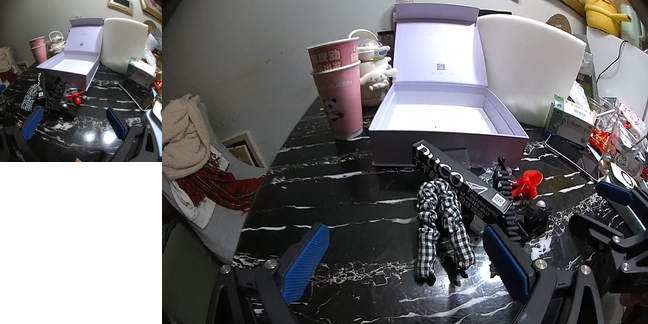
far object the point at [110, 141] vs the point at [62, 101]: point at [62, 101]
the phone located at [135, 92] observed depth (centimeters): 21.9
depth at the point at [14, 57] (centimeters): 83.5
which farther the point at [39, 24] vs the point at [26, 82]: point at [39, 24]
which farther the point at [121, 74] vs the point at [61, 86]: point at [121, 74]
